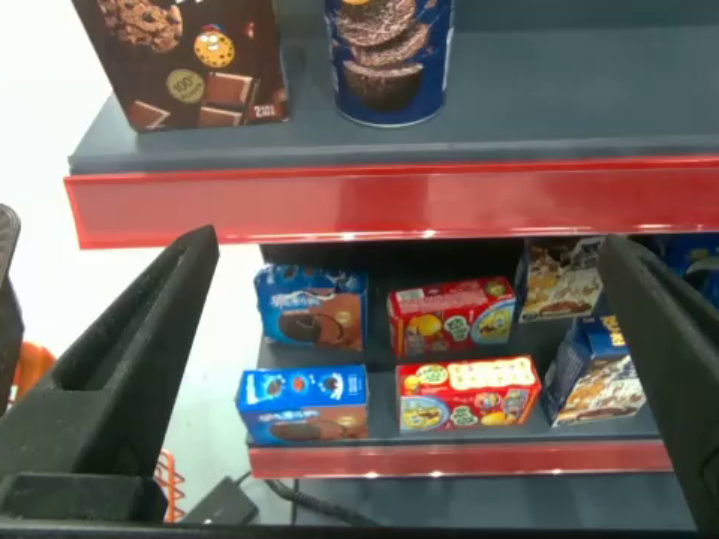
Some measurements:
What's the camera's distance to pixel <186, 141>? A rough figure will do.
0.25 m
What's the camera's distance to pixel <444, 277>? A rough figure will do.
0.57 m
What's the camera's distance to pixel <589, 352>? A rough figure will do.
0.44 m
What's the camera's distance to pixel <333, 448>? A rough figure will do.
0.52 m
